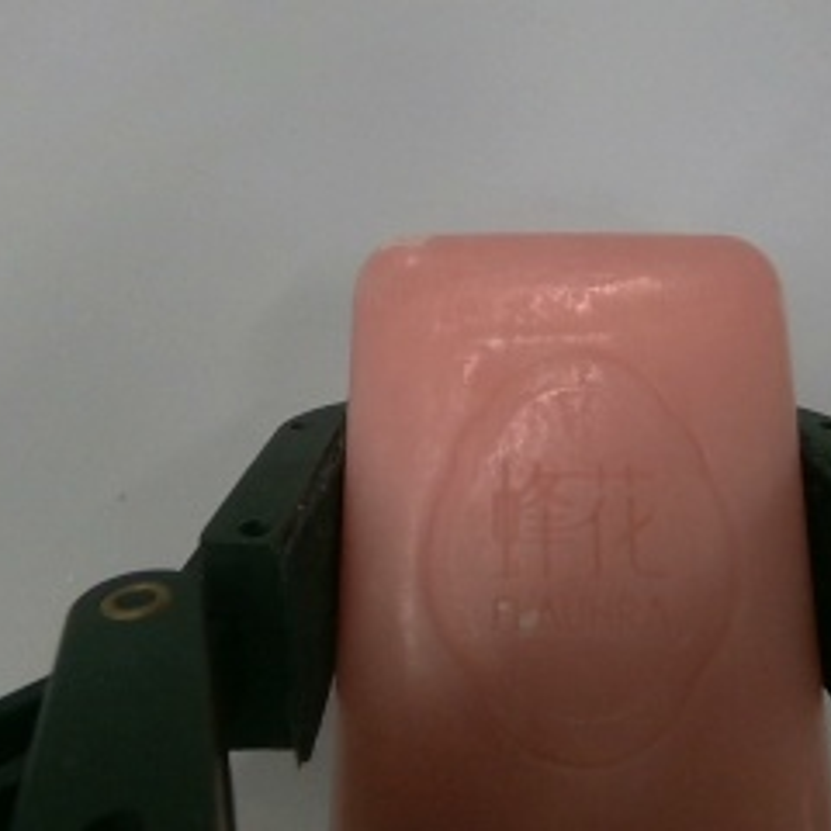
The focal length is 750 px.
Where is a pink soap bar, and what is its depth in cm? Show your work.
Location: (576, 676)
Opposite edges: (347, 533), (801, 533)
Size in the image = 801 - 347 = 454 px
Actual size ≈ 4.9 cm
Distance = focal length · actual size / size in the image = 750 · 4.9 / 454 = 8.1 cm
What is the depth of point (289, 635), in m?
0.070
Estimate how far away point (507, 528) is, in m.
0.078
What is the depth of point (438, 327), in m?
0.083
